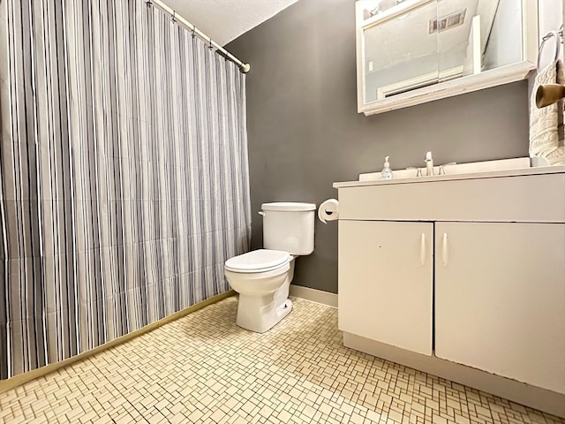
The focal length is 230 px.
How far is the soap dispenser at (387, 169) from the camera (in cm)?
131.5
